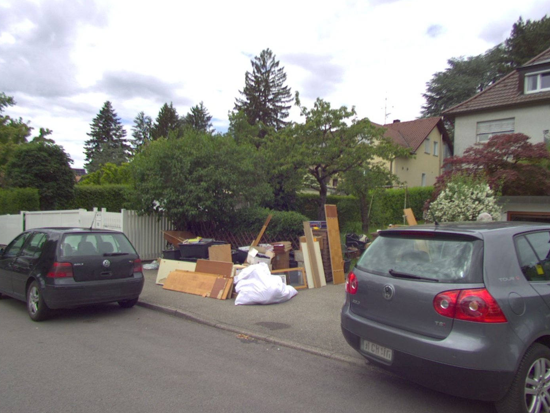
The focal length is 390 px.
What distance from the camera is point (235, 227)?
10.8 metres

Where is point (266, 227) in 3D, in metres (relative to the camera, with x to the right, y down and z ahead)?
(-0.23, 0.51, 10.09)

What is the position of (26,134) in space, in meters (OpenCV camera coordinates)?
(-23.77, -6.66, 36.50)

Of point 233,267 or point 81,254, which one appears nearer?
point 81,254

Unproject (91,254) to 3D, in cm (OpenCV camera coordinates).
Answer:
(-284, 72, 595)

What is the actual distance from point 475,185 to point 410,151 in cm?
215

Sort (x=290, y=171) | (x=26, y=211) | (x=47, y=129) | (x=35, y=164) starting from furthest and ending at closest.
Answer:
(x=47, y=129), (x=35, y=164), (x=26, y=211), (x=290, y=171)

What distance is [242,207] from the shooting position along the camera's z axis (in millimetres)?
11002

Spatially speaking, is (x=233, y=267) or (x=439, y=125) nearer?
(x=233, y=267)

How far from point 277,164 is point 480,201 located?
5.96 m

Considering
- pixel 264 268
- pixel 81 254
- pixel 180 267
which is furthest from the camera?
pixel 180 267

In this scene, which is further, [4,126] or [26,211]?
[4,126]

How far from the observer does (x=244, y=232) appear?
35.0 ft

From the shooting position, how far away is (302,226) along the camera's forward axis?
944 cm

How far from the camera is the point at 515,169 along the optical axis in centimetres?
1311

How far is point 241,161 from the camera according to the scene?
10639mm

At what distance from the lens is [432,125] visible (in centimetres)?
3867

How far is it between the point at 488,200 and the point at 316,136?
6.31 m

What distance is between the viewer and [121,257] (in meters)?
6.26

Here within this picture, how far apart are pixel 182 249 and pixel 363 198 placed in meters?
10.5

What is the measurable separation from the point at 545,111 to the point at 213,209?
829 inches

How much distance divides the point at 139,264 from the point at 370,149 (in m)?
8.46

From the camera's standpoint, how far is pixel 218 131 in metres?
11.8
